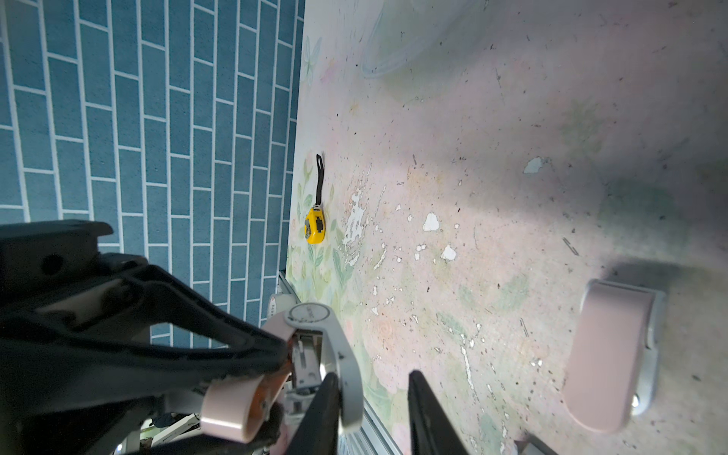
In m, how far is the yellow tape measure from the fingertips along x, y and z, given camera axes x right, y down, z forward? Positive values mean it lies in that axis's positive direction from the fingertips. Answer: -0.099, -0.074, 0.372
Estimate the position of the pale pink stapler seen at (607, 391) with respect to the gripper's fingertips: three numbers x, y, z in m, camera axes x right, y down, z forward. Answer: 0.105, 0.012, 0.017
